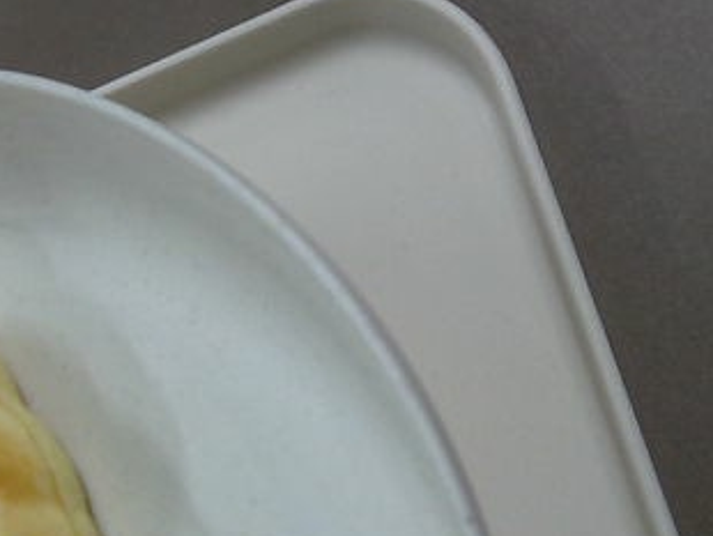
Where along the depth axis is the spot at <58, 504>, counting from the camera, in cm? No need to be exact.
That's 19 centimetres.
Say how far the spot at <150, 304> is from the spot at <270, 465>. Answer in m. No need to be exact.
Best guess: 0.03 metres.
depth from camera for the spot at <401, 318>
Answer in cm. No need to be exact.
About 22 centimetres from the camera.
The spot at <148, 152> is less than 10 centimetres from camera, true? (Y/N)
N
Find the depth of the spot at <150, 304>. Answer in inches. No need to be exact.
It's about 7 inches away.
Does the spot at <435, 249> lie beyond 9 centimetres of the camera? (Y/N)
Y
